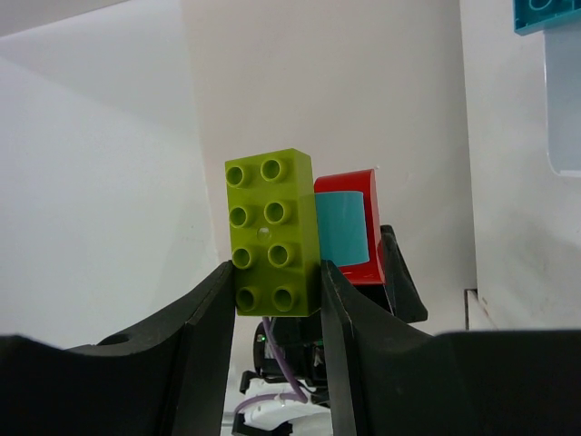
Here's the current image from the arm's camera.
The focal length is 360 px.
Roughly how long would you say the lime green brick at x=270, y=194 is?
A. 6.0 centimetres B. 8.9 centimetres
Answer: A
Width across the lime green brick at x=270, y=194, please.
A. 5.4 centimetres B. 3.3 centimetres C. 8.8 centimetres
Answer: B
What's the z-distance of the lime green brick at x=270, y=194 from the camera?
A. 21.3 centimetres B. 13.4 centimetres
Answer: B
